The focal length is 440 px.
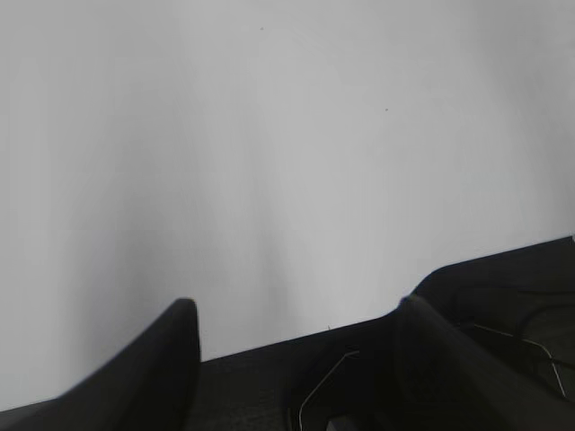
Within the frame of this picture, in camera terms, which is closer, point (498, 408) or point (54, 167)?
point (498, 408)

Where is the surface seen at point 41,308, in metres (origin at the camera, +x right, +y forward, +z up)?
(-0.187, 0.339, -0.082)

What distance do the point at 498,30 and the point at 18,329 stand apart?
1.469 ft

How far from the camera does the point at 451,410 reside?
0.283 ft

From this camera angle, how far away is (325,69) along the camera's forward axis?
37.1 centimetres

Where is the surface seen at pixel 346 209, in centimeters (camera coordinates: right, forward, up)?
(4.6, 34.4, -0.7)

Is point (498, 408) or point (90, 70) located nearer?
point (498, 408)

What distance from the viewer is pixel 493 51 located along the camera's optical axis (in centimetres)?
36.7

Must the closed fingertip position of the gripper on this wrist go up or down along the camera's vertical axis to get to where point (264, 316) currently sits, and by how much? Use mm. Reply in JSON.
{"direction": "down", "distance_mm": 54}

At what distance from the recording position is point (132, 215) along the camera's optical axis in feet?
1.147

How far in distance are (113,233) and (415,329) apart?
11.63 inches

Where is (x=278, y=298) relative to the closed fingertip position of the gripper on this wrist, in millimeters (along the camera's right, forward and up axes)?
(-9, 210, -41)

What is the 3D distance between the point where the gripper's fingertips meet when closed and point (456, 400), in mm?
48

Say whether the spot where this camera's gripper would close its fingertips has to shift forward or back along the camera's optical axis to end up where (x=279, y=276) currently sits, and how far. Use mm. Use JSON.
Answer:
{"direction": "forward", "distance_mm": 213}

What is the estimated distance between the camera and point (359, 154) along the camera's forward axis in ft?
1.157

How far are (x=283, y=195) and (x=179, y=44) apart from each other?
160mm

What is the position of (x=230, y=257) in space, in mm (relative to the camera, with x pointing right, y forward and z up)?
(-44, 338, -43)

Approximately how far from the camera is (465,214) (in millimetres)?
339

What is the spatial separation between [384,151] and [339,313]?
13.2 cm

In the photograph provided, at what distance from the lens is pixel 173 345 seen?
97mm

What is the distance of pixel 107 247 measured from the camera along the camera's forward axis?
0.346 metres

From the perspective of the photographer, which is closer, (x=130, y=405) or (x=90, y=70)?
(x=130, y=405)

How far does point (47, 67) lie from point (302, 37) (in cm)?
21.6

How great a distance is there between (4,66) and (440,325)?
0.409m

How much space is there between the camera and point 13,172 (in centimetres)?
35.9
